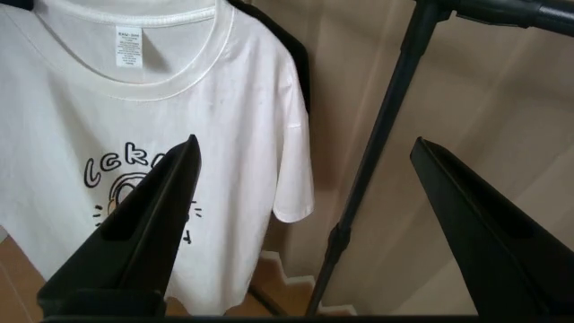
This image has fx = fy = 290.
Q1. What depth would a depth sensor at the camera report for the point at (397, 129)? Round it.
A1. ~55 cm.

Q2. how far away is the point at (291, 295) from the point at (397, 129)
Round it.
A2. ~83 cm.

Q3. Estimate the camera's range to the point at (437, 238). Round it.
A3. ~66 cm.

Q4. Give me the depth of the point at (359, 149). Round it.
A4. ~65 cm.

Q5. Which of these is closer to the viewer: the point at (291, 295) or the point at (443, 307)?
A5. The point at (443, 307).

